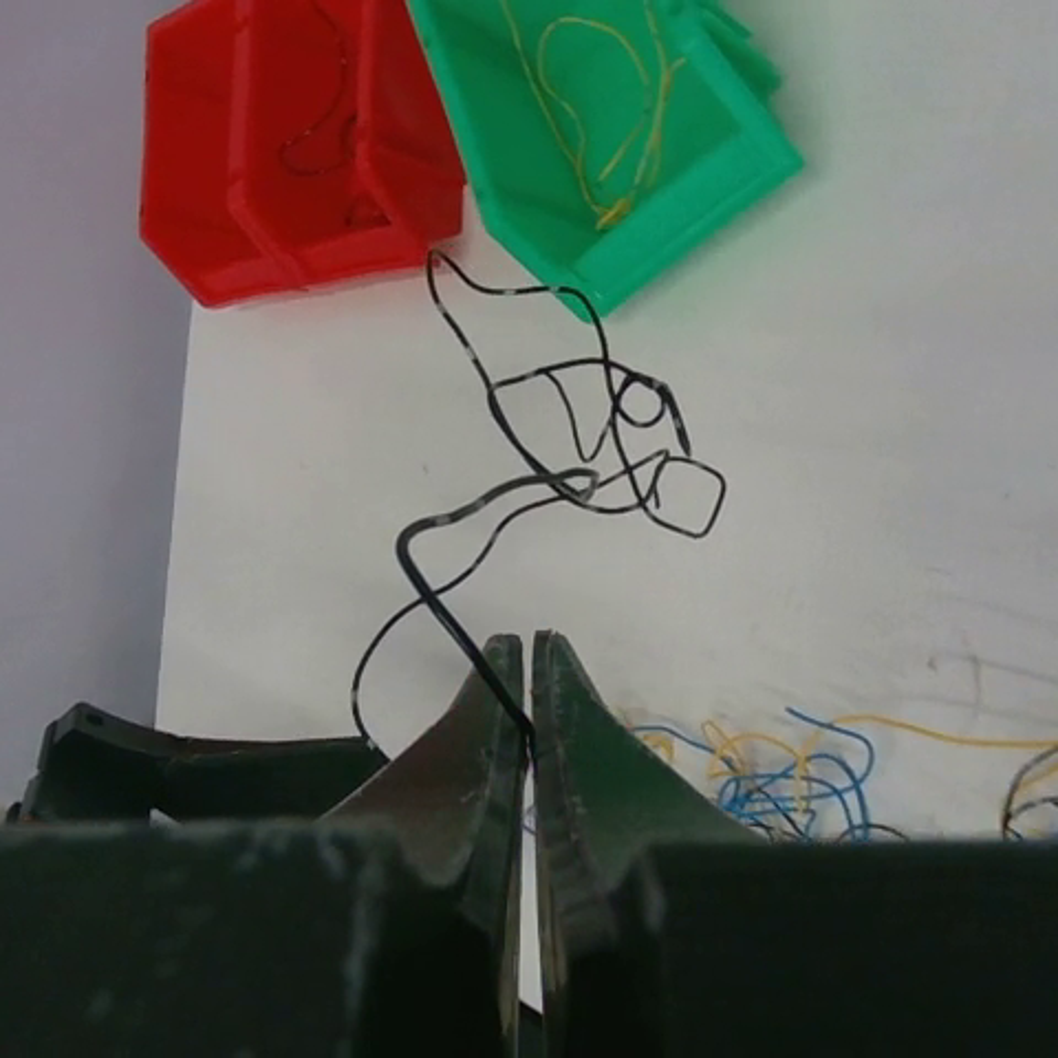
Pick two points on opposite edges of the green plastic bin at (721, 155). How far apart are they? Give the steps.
Physical span ≈ 13.6 cm
Edges: (468, 170), (772, 64)
Span in the image = sqrt((772 - 468)^2 + (170 - 64)^2) = 322 px
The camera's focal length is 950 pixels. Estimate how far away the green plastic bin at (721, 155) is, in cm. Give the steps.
Depth = focal length * physical span / span in the image = 950 * 13.6 / 322 = 40.1 cm
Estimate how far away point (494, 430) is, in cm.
52.3
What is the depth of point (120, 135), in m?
0.74
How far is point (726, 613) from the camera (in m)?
0.43
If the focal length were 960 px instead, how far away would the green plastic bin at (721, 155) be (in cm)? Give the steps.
Depth = focal length * physical span / span in the image = 960 * 13.6 / 322 = 40.5 cm
